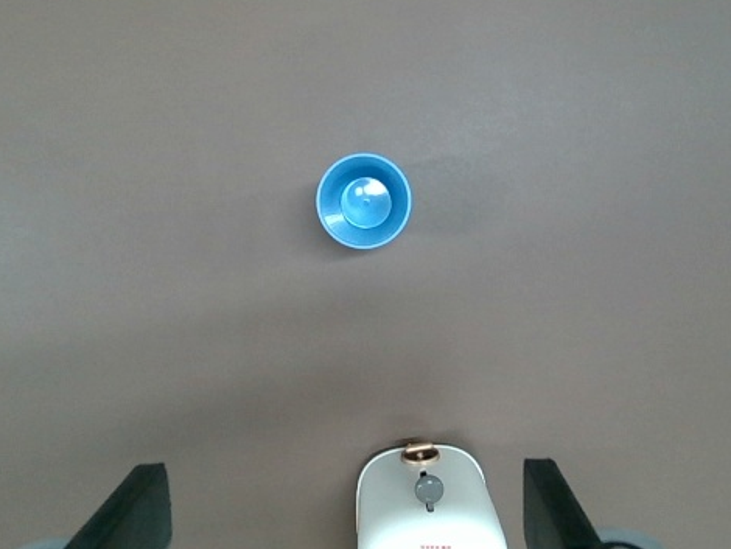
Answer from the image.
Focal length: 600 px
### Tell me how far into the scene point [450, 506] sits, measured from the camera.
Looks like 521 millimetres.

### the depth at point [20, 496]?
The depth is 677 millimetres.

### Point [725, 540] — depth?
About 659 millimetres.

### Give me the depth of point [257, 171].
It's 629 millimetres away.

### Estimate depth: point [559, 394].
Around 645 millimetres.

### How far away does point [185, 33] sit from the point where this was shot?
That's 614 millimetres.

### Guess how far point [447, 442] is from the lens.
656 millimetres, roughly.

